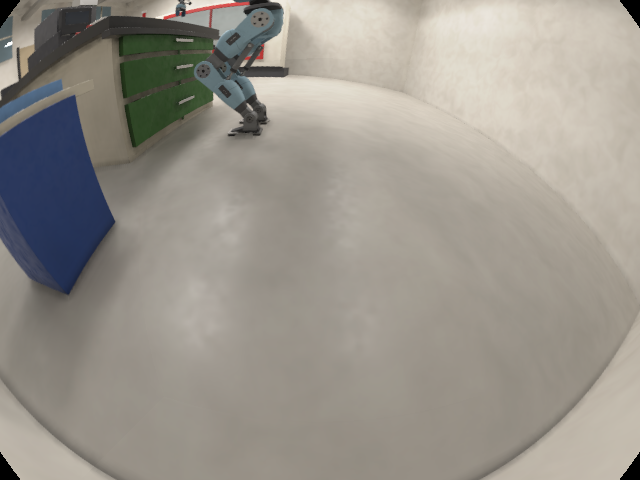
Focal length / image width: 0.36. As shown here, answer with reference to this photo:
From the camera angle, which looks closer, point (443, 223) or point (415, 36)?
point (443, 223)

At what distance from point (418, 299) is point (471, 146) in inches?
103.74

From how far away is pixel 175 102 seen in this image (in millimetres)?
1315

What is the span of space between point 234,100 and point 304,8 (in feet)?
25.86

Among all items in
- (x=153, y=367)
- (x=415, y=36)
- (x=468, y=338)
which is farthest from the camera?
(x=415, y=36)

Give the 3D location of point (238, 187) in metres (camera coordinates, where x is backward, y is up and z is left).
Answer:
(-0.896, 0.216, 0.336)

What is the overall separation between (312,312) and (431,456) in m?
0.45

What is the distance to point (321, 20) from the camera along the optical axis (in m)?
5.32

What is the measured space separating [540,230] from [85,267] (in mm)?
2343

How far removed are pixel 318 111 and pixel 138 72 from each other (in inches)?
66.65

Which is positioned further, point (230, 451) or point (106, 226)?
point (106, 226)

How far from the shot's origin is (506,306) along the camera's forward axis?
0.59 m

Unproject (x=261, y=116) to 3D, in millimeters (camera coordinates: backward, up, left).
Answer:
(-1541, 934, 442)

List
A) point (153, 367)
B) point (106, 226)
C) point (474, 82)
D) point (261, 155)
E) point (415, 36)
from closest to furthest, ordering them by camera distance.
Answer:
1. point (153, 367)
2. point (106, 226)
3. point (261, 155)
4. point (474, 82)
5. point (415, 36)

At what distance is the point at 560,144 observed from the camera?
180.6cm

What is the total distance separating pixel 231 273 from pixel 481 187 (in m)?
1.59

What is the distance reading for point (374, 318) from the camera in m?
0.54

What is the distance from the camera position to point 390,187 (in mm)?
1047

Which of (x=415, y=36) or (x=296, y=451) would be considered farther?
(x=415, y=36)

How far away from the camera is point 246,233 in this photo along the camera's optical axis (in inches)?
27.87

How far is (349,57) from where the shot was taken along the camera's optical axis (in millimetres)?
6328

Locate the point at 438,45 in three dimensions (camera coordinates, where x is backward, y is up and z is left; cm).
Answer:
(-441.2, 567.4, -345.7)

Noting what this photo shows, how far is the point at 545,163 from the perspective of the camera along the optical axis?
2.16 metres
